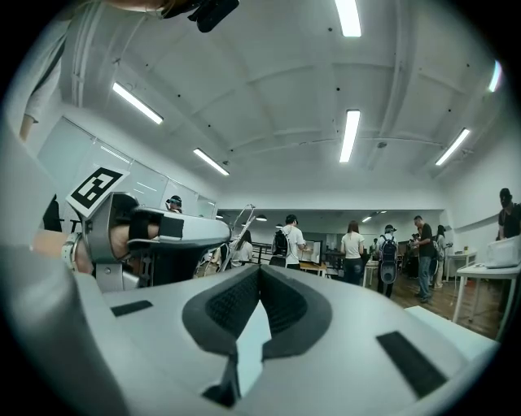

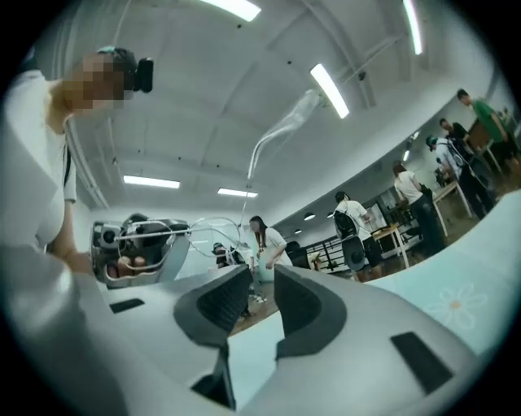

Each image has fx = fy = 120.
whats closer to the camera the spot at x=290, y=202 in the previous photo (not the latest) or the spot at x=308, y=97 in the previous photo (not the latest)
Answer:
the spot at x=308, y=97 in the previous photo (not the latest)
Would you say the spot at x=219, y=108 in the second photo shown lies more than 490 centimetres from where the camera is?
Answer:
no
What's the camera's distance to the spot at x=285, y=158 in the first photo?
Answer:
371 centimetres
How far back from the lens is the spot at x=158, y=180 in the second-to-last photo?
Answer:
298 centimetres
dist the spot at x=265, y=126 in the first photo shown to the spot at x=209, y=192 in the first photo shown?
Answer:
316 centimetres
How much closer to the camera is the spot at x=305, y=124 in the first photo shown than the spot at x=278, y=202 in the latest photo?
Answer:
203 centimetres
